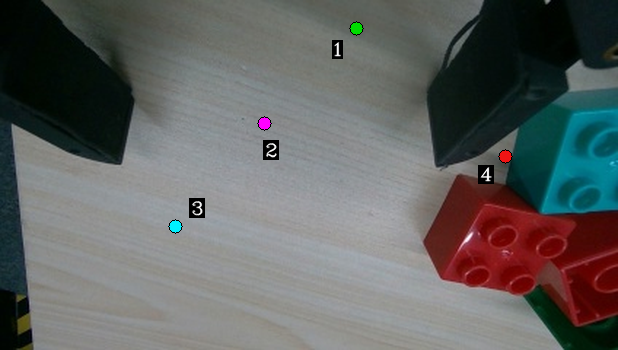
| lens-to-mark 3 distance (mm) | 121 |
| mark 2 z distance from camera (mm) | 102 |
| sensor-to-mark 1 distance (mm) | 89 |
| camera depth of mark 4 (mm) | 107 |
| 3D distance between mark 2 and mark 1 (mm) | 39 |
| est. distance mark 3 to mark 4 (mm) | 121 |
